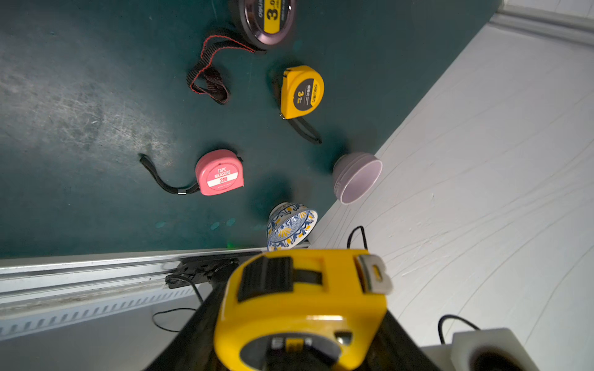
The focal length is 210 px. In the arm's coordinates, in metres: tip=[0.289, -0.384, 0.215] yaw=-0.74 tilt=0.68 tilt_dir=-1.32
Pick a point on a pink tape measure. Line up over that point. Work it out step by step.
Pink tape measure: pixel (219, 168)
Going straight down, the gripper lands at: (181, 103)
Gap right in the picture ≈ 0.013 m
Gap up in the picture ≈ -0.078 m
Picture right, in the arm's axes = (cos(yaw), sin(yaw)) = (cos(-0.74), sin(-0.74)) = (0.738, -0.674)
Picture up, in the arm's axes = (-sin(yaw), cos(yaw)) = (0.674, 0.738)
Move = gap right × picture right + gap up × picture up = 0.013 × (0.738, -0.674) + (-0.078) × (0.674, 0.738) = (-0.043, -0.066) m
New position = tip + move = (0.289, -0.384) + (-0.043, -0.066) = (0.246, -0.450) m
Length of the move = √((-0.043)² + (-0.066)²) = 0.079 m
Lined up already (within 0.02 m)? 0.079 ≥ 0.02, so no
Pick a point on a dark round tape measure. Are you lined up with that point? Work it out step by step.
Dark round tape measure: pixel (264, 18)
Going straight down, the gripper lands at: (181, 103)
Gap right in the picture ≈ 0.082 m
Gap up in the picture ≈ 0.064 m
Picture right, in the arm's axes = (cos(yaw), sin(yaw)) = (cos(-0.74), sin(-0.74)) = (0.738, -0.674)
Picture up, in the arm's axes = (-sin(yaw), cos(yaw)) = (0.674, 0.738)
Move = gap right × picture right + gap up × picture up = 0.082 × (0.738, -0.674) + 0.064 × (0.674, 0.738) = (0.104, -0.008) m
New position = tip + move = (0.289, -0.384) + (0.104, -0.008) = (0.393, -0.392) m
Length of the move = √(0.104² + (-0.008)²) = 0.104 m
Lined up (within 0.02 m)? 0.104 ≥ 0.02, so no
